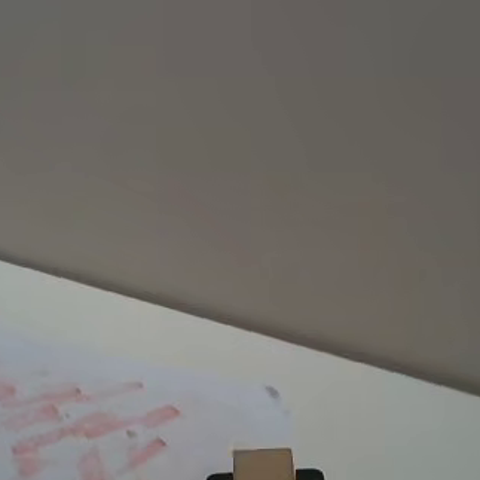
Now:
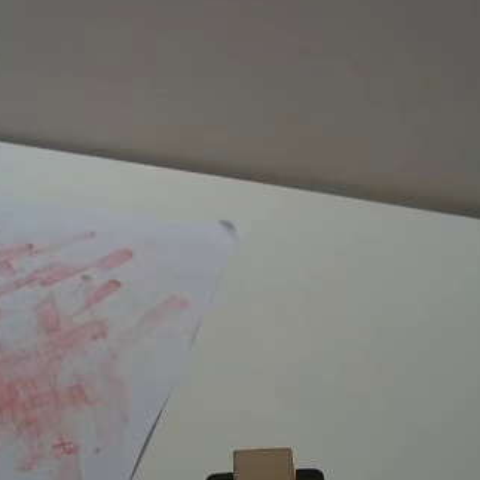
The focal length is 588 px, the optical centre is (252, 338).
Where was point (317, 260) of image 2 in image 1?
[360, 439]
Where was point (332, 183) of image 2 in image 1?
[374, 354]
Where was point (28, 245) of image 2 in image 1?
[76, 391]
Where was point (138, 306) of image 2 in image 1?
[183, 472]
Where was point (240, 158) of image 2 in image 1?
[286, 319]
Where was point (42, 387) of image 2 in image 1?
out of view
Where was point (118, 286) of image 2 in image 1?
[162, 446]
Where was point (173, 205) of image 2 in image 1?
[219, 362]
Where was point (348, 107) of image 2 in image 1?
[399, 293]
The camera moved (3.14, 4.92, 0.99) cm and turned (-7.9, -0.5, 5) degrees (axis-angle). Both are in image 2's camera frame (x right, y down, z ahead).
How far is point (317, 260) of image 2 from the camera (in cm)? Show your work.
Same point in image 1: (360, 439)
Lens distortion: small
With the camera's turn undone = (360, 439) rotated by (7.9, 0.5, -5) degrees = (369, 347)
Parallax in y = 347 − 260 = 87 px
Pixels from centre = 347 − 338 = 9 px
Depth = (focal length × move down − pixels from centre × move ahead) ÷ parallax = (588 × 4.92 − 9 × 0.99) ÷ 87 = (2892.96 − 8.91) ÷ 87 = 2884.05 ÷ 87 = 33.1 cm
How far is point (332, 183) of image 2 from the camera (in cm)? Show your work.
Same point in image 1: (374, 354)
Lens distortion: small
With the camera's turn undone = (374, 354) rotated by (7.9, 0.5, -5) degrees = (378, 262)
Parallax in y = 262 − 183 = 79 px
Pixels from centre = 262 − 338 = -76 px
Depth = (focal length × move down − pixels from centre × move ahead) ÷ parallax = (588 × 4.92 − (-76) × 0.99) ÷ 79 = (2892.96 − (-75.24)) ÷ 79 = 2968.2 ÷ 79 = 37.6 cm
